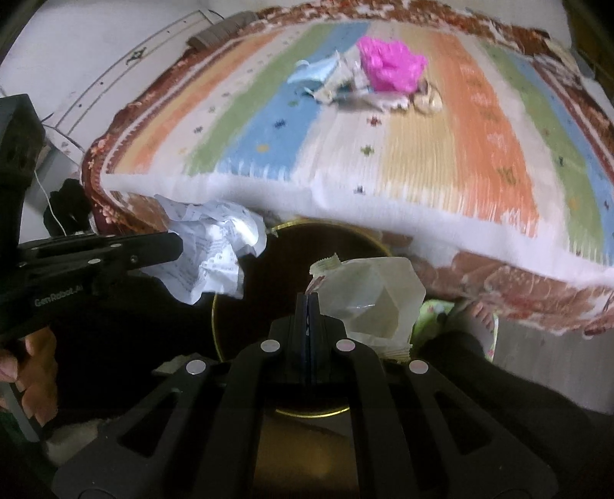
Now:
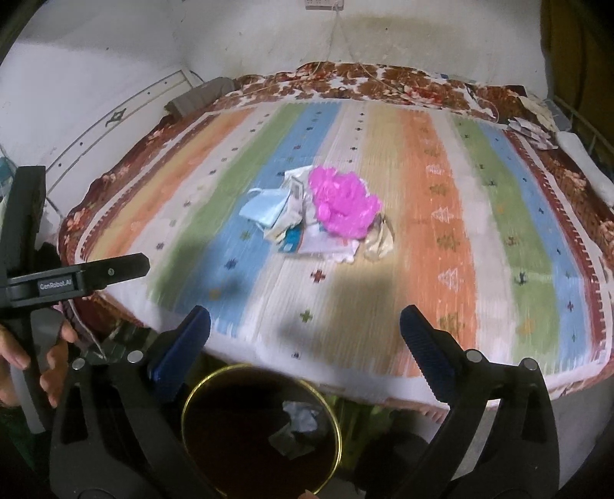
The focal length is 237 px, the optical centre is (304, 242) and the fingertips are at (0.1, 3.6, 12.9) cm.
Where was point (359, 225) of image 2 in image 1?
[410, 77]
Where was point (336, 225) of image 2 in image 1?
[389, 74]
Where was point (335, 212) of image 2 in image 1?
[386, 65]
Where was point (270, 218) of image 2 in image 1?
[322, 76]
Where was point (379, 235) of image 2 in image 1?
[427, 95]
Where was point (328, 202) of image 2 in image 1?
[380, 54]
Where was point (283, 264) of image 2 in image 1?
[336, 116]
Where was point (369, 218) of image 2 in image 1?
[419, 72]
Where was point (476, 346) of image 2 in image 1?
[534, 201]
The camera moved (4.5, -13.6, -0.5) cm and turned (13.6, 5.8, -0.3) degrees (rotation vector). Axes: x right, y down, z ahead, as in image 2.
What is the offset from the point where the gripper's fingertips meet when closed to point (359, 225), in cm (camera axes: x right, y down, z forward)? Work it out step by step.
Same point in image 1: (410, 77)
Lens distortion: too large to triangulate
Depth: about 30.0 cm
Right of the camera: about 7.1 cm
Down from the camera: about -2.3 cm
Offset = (right, down, depth) - fingertips = (7.1, -2.3, 30.0) - (0.1, 3.6, 12.9) = (7.0, -5.9, 17.1) cm
Between the fingers? no
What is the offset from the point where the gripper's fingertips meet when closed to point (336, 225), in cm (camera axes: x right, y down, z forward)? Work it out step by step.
Same point in image 1: (389, 74)
Lens distortion: too large to triangulate
Depth: about 30.4 cm
Right of the camera = (x - centre x) * depth / focal length = (336 - 304) * 30.4 / 237 = 4.1 cm
Down from the camera = (y - centre y) * depth / focal length = (225 - 242) * 30.4 / 237 = -2.2 cm
Offset = (right, down, depth) - fingertips = (4.1, -2.2, 30.4) - (0.1, 3.6, 12.9) = (4.0, -5.8, 17.5) cm
Between the fingers? no
